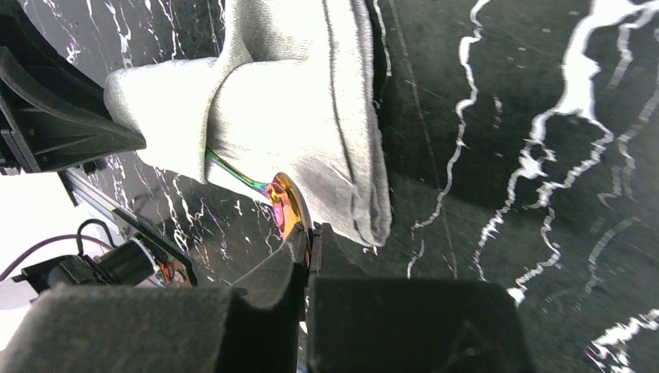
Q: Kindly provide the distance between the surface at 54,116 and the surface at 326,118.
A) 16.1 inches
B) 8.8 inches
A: B
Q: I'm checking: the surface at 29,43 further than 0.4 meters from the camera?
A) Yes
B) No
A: B
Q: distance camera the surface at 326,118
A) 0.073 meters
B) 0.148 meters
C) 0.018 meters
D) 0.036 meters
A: B
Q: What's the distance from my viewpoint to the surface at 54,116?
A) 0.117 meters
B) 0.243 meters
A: B
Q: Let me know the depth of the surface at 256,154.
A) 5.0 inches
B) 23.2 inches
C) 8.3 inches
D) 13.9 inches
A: C
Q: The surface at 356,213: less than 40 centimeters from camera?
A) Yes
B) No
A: A
